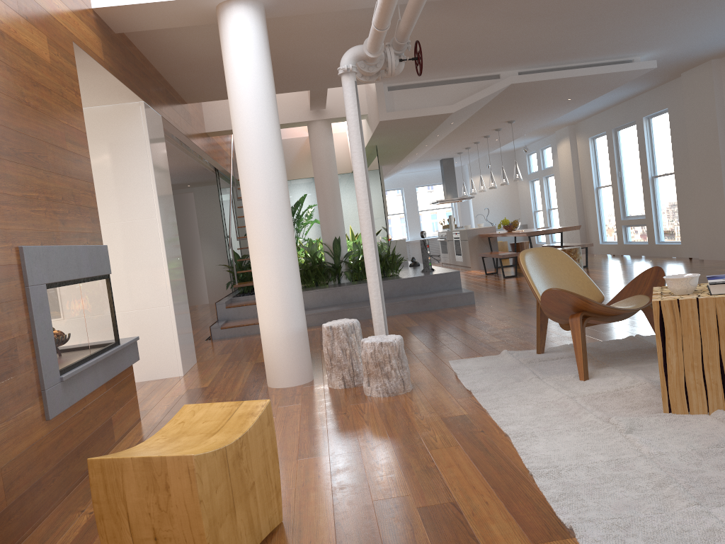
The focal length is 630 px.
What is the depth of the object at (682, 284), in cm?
285.5
